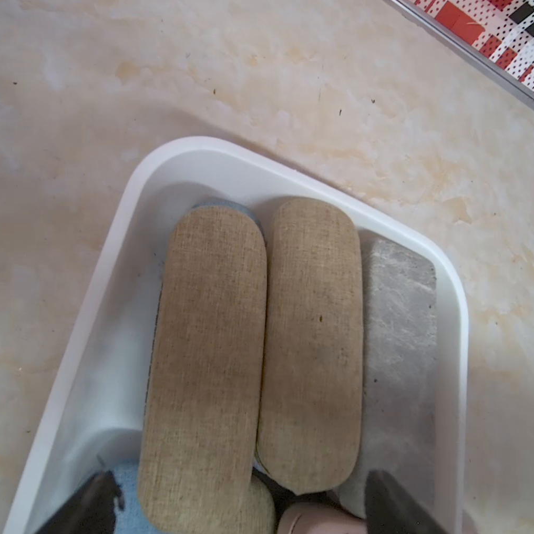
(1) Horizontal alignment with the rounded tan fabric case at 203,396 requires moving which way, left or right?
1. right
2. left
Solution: 2.
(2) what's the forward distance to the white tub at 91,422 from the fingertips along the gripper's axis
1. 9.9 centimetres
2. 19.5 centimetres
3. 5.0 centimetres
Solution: 1.
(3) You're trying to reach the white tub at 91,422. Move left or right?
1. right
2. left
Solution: 2.
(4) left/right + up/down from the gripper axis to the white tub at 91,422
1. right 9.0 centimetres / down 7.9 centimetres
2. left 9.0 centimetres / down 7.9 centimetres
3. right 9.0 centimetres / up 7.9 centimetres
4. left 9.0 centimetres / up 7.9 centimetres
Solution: 2.
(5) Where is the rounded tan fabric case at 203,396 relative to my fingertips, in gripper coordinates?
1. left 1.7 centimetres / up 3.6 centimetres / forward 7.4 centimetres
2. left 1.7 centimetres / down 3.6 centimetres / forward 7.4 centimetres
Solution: 2.
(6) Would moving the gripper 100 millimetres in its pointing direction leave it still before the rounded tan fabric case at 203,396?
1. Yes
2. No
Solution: 2.
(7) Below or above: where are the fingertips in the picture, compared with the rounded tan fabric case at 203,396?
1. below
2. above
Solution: 1.
